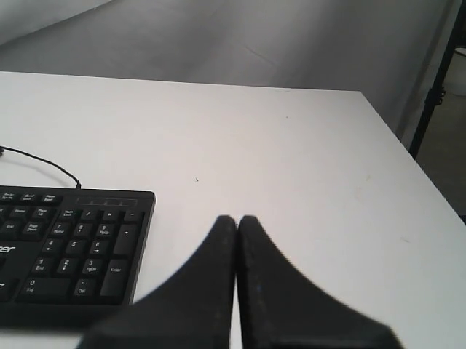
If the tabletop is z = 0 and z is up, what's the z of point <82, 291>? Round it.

Approx. 2cm

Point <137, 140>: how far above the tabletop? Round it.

Approx. 0cm

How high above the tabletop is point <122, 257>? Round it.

Approx. 2cm

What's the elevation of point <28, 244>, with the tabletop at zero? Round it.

Approx. 2cm

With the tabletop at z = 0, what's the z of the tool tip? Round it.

Approx. 17cm

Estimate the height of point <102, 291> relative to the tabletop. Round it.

Approx. 2cm

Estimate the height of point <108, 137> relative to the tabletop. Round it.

Approx. 0cm

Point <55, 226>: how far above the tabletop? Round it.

Approx. 2cm

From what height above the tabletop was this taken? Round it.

Approx. 26cm

